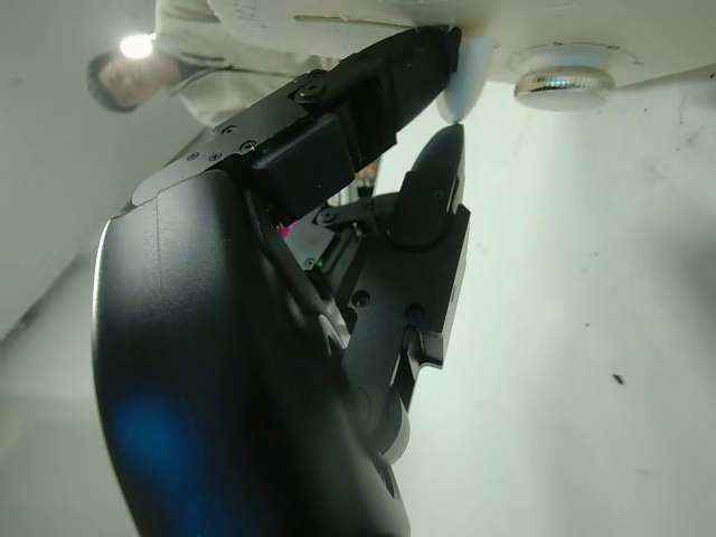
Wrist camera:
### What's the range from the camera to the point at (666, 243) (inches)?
roughly 3.6 in

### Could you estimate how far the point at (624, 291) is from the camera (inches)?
roughly 4.1 in

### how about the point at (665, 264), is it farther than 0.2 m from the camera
nope

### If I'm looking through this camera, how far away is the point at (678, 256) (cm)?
roughly 8.7 cm

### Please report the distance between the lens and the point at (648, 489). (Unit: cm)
roughly 9.3 cm

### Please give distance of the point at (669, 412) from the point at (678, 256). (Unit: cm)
roughly 4.3 cm

